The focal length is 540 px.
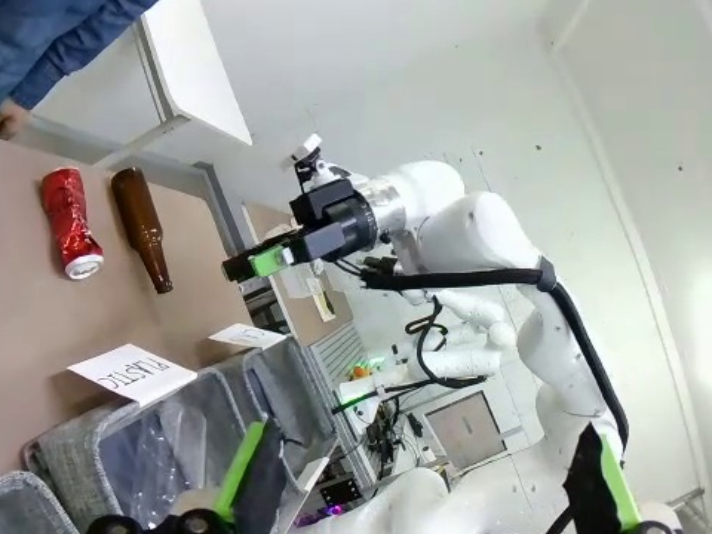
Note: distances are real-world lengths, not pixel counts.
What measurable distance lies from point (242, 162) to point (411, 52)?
1.40 meters

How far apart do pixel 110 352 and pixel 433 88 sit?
3.33 m

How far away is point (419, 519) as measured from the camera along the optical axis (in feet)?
2.71

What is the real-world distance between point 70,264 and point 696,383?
3.62m

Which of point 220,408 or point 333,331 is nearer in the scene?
point 220,408

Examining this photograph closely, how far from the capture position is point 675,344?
3173mm

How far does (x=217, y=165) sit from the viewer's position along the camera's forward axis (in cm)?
378.1

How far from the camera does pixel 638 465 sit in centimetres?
331.0

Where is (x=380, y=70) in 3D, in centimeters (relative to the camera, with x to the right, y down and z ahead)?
(15.0, -131.6, 344.4)

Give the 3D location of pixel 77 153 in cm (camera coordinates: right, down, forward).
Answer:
(-129.9, -54.5, 225.8)

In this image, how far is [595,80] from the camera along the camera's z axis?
9.698 feet

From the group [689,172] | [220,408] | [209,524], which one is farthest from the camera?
[689,172]

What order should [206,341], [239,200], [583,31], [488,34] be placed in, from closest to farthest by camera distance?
[206,341]
[583,31]
[488,34]
[239,200]

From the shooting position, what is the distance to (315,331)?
7.231 feet

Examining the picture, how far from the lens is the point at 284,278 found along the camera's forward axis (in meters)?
2.10

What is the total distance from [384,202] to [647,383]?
3.39 m

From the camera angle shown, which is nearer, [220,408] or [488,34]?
[220,408]

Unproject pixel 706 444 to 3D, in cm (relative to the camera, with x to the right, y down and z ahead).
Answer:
(244.9, 120.8, 305.7)

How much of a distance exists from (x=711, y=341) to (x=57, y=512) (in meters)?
3.28

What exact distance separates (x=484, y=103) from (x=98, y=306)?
328.0 cm

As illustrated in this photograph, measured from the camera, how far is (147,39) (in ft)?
3.86

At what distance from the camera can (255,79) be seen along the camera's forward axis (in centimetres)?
299.0

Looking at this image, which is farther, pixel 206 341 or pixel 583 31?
pixel 583 31
